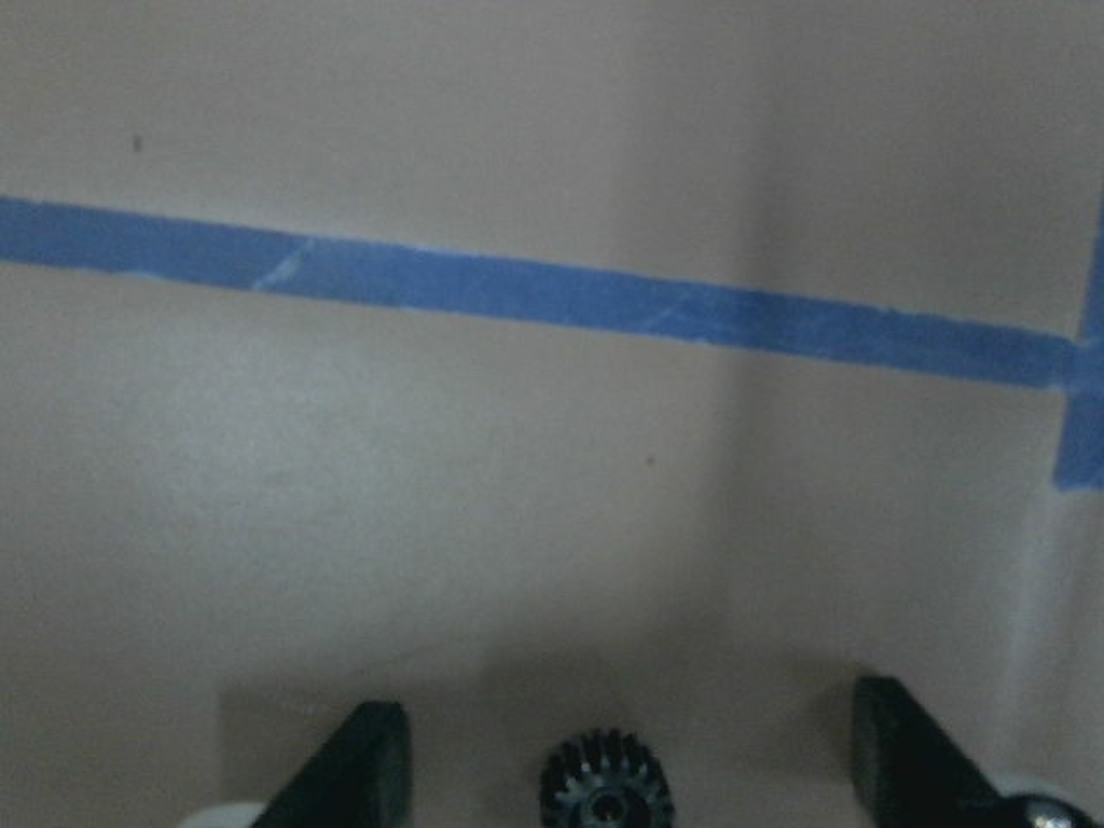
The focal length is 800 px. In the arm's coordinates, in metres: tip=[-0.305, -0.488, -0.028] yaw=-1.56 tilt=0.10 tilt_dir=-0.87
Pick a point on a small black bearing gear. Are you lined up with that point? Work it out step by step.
Small black bearing gear: at (604, 785)
Spot straight below the gripper: (618, 704)
Gap right in the picture ≈ -0.006 m
Gap up in the picture ≈ -0.003 m
Picture right, in the arm's axes = (cos(yaw), sin(yaw)) = (cos(-1.56), sin(-1.56)) = (0.011, -1.000)
Picture up, in the arm's axes = (-sin(yaw), cos(yaw)) = (1.000, 0.011)
Move = gap right × picture right + gap up × picture up = -0.006 × (0.011, -1.000) + (-0.003) × (1.000, 0.011) = (-0.003, 0.006) m
New position = tip + move = (-0.305, -0.488) + (-0.003, 0.006) = (-0.308, -0.482) m
Distance to move = √((-0.003)² + 0.006²) = 0.007 m
Lined up (within 0.02 m)? 0.007 < 0.02, so yes
